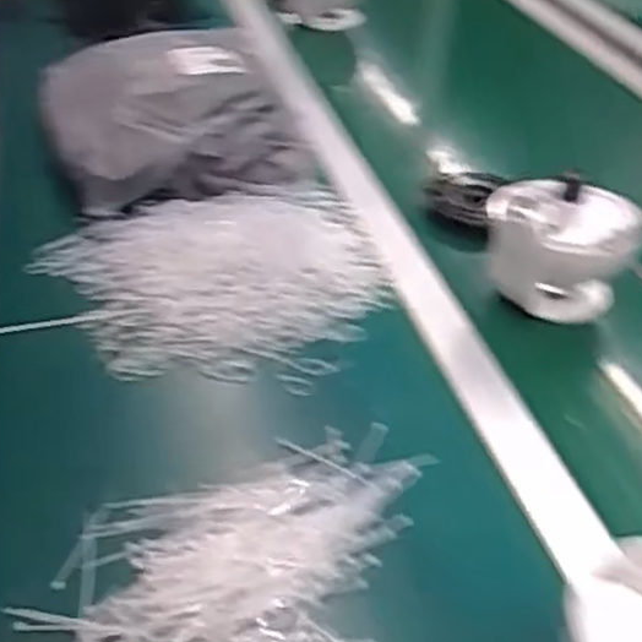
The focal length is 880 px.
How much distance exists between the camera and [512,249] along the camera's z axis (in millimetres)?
750

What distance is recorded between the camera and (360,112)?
1297mm

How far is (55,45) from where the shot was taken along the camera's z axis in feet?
4.21

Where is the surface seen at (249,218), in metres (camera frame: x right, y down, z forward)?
(-0.067, -0.096, 0.823)

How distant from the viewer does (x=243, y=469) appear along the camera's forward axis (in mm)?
596

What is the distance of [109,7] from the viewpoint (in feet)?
4.03

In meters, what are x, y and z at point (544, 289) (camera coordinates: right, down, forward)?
(0.187, -0.026, 0.748)

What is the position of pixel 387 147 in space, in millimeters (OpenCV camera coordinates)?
(102, -265, 1348)

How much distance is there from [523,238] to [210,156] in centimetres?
31.3

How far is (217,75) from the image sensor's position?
3.091 ft

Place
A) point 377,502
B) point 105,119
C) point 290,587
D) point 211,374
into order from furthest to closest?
point 105,119, point 211,374, point 377,502, point 290,587

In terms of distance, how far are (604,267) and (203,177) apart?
379 millimetres

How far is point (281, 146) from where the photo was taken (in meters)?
0.89

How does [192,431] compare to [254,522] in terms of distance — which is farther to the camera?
[192,431]

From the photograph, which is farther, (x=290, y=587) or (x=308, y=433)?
(x=308, y=433)

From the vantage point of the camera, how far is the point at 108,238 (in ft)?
2.62

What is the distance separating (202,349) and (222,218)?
16.7 centimetres

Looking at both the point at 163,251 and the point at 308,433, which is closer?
the point at 308,433

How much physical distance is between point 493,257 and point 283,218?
0.20 meters

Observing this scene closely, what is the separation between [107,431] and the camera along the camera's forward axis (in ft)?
2.01

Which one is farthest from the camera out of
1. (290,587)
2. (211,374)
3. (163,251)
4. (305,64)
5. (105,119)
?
(305,64)

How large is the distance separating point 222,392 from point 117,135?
307mm

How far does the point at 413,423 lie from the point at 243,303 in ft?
0.61
